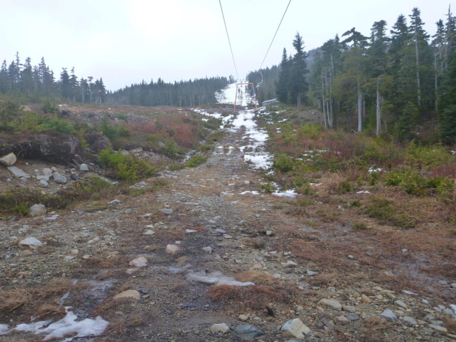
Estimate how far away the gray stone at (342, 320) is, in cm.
251.5
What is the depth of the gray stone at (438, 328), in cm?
240.6
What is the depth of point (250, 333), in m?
2.32
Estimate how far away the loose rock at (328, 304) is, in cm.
279.1
